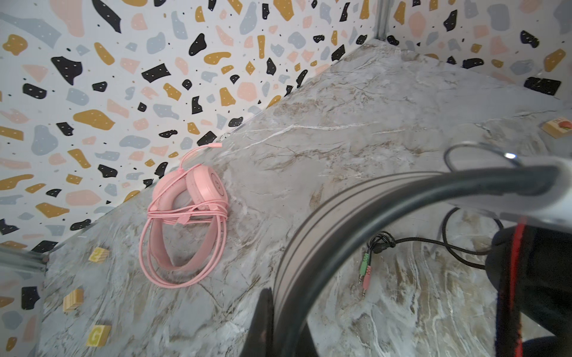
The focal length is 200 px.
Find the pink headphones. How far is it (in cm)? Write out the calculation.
Location: (199, 180)
Opposite edges: (147, 213), (227, 217)
Size in the image = √((227 - 147)² + (217 - 213)²) = 80 px
Actual size ≈ 15.5 cm
Depth = focal length × actual size / size in the image = 200 × 15.5 / 80 = 38.8 cm
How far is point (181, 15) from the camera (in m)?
0.408
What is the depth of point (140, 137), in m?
0.499
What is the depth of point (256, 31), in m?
0.498
